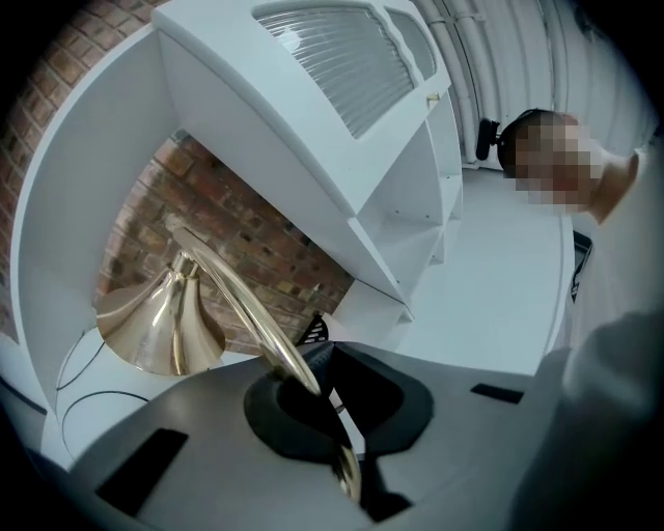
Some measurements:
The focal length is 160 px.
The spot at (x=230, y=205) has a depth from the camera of 0.35 meters.
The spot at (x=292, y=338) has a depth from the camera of 0.65 meters.
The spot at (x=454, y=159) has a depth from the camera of 0.50 meters.
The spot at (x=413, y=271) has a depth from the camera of 0.51 meters.
